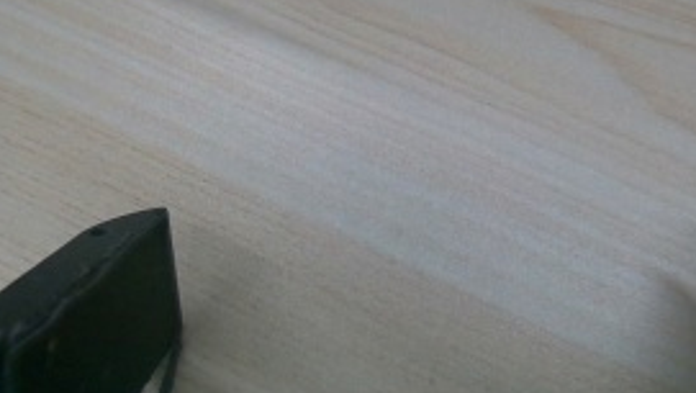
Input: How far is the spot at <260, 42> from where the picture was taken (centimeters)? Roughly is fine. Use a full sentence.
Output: The spot at <260, 42> is at a depth of 13 cm.
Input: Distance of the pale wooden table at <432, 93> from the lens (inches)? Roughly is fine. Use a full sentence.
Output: The pale wooden table at <432, 93> sits 5 in from the camera.
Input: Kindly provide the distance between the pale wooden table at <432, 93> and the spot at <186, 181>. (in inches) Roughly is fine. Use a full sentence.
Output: The straight-line distance between the pale wooden table at <432, 93> and the spot at <186, 181> is 2 in.
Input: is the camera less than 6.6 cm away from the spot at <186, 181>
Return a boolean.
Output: False
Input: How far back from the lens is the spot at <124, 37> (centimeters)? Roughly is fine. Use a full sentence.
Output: The camera is separated from the spot at <124, 37> by 13 cm.
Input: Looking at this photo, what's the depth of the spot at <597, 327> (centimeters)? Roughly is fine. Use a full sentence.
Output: The spot at <597, 327> lies at roughly 9 cm from the camera.
